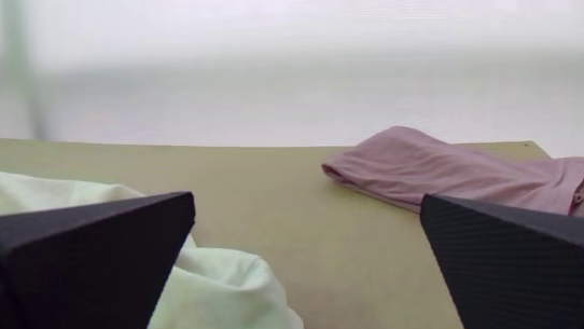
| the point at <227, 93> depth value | 634 millimeters |
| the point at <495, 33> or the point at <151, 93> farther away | The point at <151, 93> |
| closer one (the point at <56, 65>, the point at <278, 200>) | The point at <278, 200> |
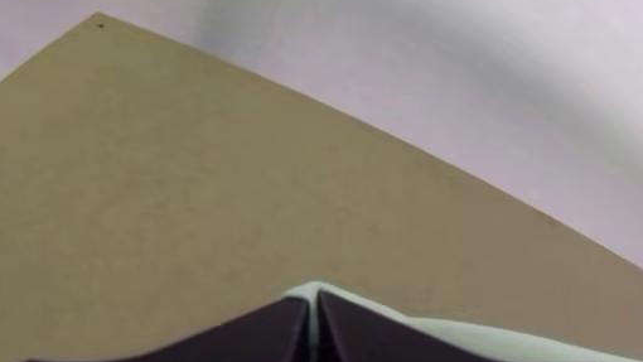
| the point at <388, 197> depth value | 400 millimeters |
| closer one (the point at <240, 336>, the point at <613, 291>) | The point at <240, 336> |
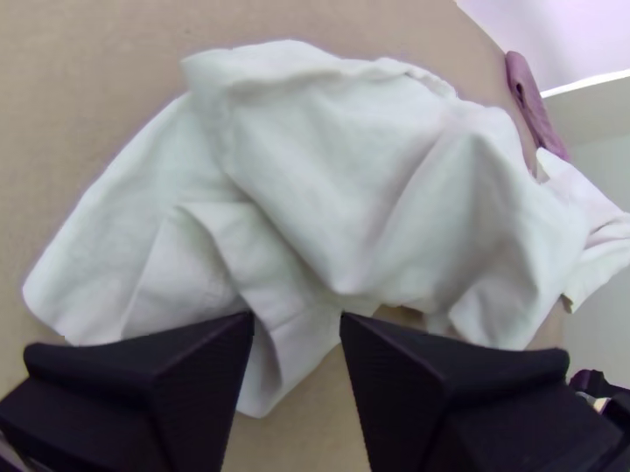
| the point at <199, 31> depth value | 123 millimeters |
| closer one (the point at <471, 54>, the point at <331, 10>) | The point at <331, 10> |
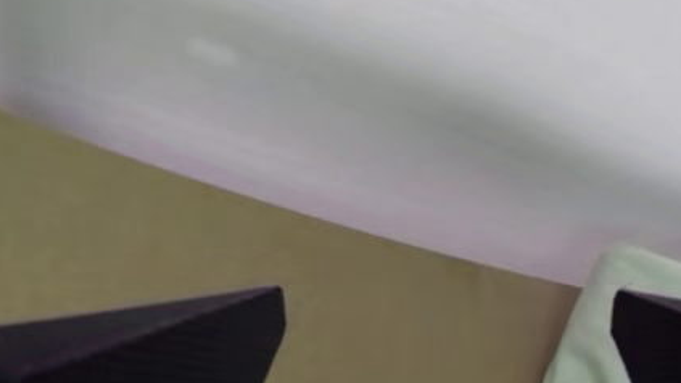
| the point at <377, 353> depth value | 462 millimeters |
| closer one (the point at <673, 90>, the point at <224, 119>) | The point at <673, 90> |
